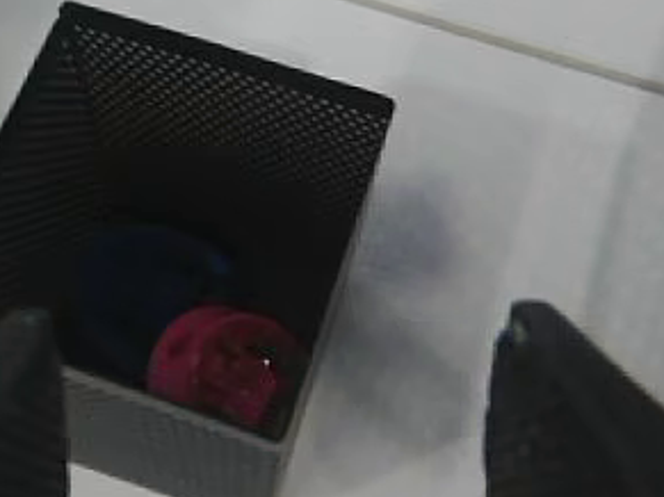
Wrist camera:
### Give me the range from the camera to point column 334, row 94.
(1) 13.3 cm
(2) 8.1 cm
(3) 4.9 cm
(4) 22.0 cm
4

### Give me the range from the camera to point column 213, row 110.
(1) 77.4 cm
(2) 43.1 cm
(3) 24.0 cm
3

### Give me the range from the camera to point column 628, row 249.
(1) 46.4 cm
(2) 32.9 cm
2

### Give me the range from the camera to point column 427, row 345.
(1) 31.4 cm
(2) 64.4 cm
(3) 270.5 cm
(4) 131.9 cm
1

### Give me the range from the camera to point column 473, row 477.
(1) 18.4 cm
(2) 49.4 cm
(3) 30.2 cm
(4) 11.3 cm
3

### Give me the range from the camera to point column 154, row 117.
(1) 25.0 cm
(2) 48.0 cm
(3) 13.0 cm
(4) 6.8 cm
1

